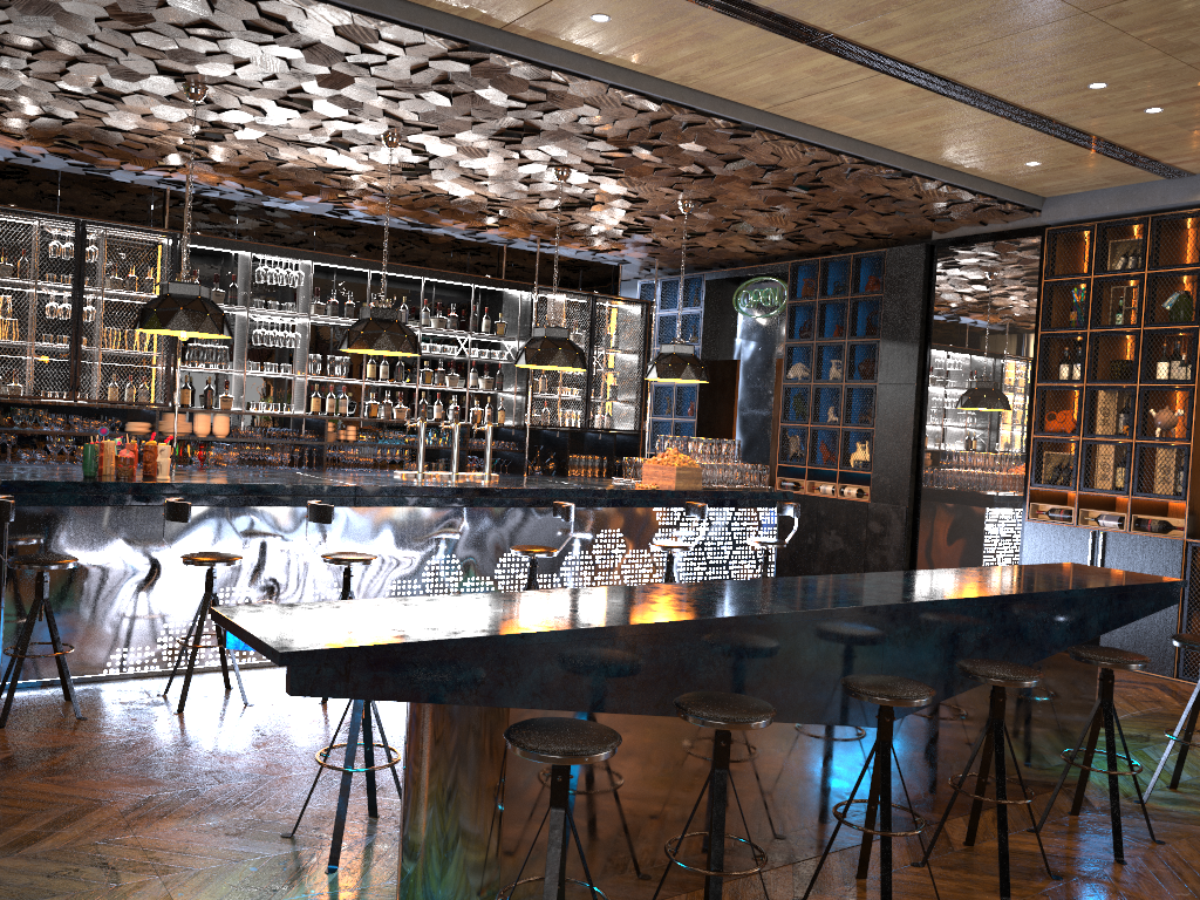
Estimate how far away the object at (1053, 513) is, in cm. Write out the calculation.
Endpoints: (1028, 511), (1074, 515)
Actual span ≈ 38.1 cm
Span in the image = √((1074 − 1028)² + (515 − 511)²) = 46 px
Focal length ≈ 1040 px
Depth = focal length × actual span ÷ span in the image = 1040 × 38.1 ÷ 46 = 861.4 cm
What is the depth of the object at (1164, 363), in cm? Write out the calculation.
Endpoints: (1164, 342), (1163, 379)
Actual span ≈ 28.9 cm
Span in the image = √((1164 − 1163)² + (379 − 342)²) = 37 px
Depth = focal length × actual span ÷ span in the image = 1040 × 28.9 ÷ 37 = 812.3 cm
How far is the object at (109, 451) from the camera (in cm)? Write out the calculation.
Endpoints: (111, 430), (106, 480)
Actual span ≈ 30.2 cm
Span in the image = √((111 − 106)² + (480 − 430)²) = 50 px
Depth = focal length × actual span ÷ span in the image = 1040 × 30.2 ÷ 50 = 628.2 cm
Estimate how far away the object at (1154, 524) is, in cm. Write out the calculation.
Endpoints: (1131, 524), (1184, 528)
Actual span ≈ 40.8 cm
Span in the image = √((1184 − 1131)² + (528 − 524)²) = 53 px
Depth = focal length × actual span ÷ span in the image = 1040 × 40.8 ÷ 53 = 800.6 cm
